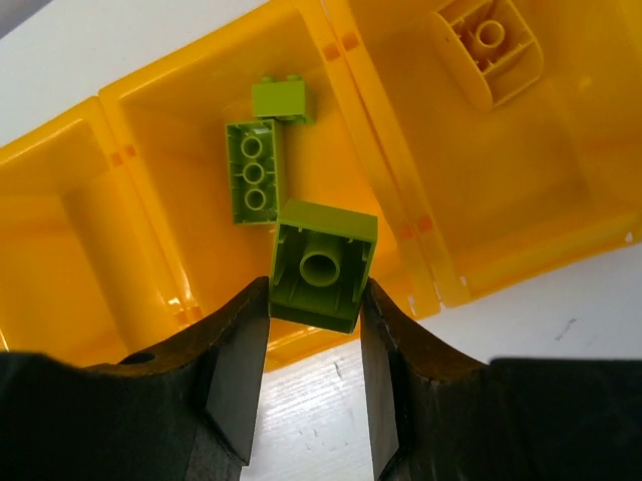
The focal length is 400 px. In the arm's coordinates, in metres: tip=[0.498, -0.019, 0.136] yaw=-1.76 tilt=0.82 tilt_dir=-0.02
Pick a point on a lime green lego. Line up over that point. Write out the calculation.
Lime green lego: at (324, 245)
Where the gripper would land: (314, 287)
Error right in the picture ≈ 0.006 m
Error up in the picture ≈ 0.017 m
Picture right, in the arm's axes = (cos(yaw), sin(yaw)) = (cos(-1.76), sin(-1.76)) = (-0.188, -0.982)
Picture up, in the arm's axes = (-sin(yaw), cos(yaw)) = (0.982, -0.188)
Move = error right × picture right + error up × picture up = 0.006 × (-0.188, -0.982) + 0.017 × (0.982, -0.188) = (0.016, -0.009) m
Target = tip + move = (0.498, -0.019) + (0.016, -0.009) = (0.514, -0.028) m
Distance to move = √(0.016² + (-0.009)²) = 0.018 m
Already lined up (within 0.02 m)? 0.018 < 0.02, so yes
